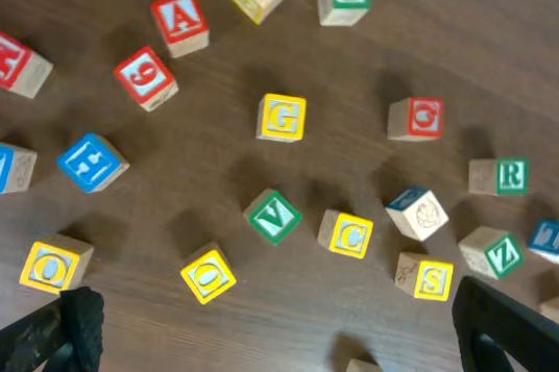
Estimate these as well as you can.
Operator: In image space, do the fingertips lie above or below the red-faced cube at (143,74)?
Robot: The fingertips appear below the red-faced cube at (143,74) in the shot.
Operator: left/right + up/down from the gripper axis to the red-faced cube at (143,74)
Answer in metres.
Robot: The gripper should go 0.084 metres to the left and 0.038 metres up.
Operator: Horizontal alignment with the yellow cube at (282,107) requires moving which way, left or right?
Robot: Right, I think.
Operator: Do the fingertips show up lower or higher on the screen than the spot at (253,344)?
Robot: The fingertips are higher in the image.
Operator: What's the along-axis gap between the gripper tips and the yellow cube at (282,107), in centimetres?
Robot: 17.5 centimetres more.
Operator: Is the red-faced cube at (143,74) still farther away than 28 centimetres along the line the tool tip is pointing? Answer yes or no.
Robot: No
